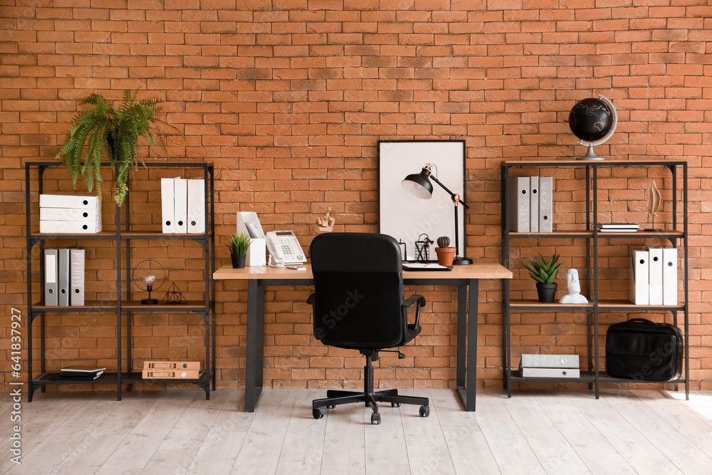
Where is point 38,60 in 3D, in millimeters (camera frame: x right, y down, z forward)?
(-2244, -1247, 4191)

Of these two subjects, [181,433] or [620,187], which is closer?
[181,433]

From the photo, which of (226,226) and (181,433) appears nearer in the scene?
(181,433)

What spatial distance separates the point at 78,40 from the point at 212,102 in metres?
1.03

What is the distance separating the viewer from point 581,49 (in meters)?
4.19

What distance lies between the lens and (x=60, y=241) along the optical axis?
4.28 m

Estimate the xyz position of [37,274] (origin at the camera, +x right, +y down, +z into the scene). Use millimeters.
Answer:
(-2279, 265, 4246)

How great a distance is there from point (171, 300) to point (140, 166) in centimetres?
98

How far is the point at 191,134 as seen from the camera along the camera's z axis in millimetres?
4234

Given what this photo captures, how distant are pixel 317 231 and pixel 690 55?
291 cm

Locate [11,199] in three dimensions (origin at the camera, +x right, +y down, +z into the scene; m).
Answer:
(-2.45, -0.27, 4.22)

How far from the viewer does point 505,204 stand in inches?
161

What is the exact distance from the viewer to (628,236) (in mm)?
3926

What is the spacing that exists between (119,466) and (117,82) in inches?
103

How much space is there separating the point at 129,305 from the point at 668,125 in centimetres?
396

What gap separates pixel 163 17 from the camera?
13.8 ft

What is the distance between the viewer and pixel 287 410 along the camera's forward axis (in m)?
3.81

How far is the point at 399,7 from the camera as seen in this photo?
419cm

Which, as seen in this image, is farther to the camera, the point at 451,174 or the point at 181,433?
the point at 451,174

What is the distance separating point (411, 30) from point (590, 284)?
2.21 metres

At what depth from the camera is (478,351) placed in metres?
4.30
